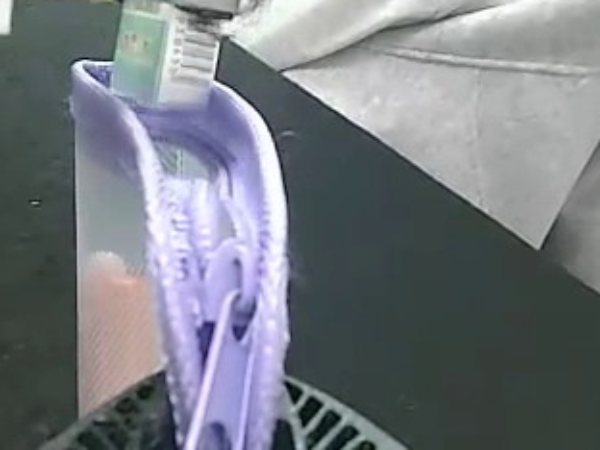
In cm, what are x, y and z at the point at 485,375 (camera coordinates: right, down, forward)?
(9.2, 7.5, 43.4)

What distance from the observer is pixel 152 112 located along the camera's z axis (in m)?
0.16

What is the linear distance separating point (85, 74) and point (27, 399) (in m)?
0.20

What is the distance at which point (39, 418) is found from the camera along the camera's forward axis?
12.92 inches

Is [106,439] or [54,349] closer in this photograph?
[106,439]

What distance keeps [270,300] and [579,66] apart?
0.48 metres

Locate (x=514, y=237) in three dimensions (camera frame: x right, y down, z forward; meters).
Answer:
(0.128, 0.008, 0.522)

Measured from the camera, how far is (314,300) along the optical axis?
1.394 feet

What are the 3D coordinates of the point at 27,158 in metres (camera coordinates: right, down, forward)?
(-0.131, -0.032, 0.418)

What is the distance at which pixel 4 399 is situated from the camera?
0.33 metres

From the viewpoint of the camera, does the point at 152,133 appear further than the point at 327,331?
No

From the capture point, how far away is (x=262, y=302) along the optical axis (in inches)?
5.08

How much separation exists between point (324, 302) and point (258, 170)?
0.28m

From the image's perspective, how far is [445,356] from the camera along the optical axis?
433 mm

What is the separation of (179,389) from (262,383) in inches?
0.46

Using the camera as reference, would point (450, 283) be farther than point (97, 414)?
Yes

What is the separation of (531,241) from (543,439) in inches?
8.63

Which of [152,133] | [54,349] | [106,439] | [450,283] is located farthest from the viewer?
[450,283]

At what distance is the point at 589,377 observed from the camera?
1.521 feet

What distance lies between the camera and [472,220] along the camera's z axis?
517 millimetres

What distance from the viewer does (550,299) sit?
49.6 cm

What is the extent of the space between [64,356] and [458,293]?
0.22m

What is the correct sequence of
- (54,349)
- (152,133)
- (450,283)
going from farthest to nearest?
(450,283) > (54,349) > (152,133)
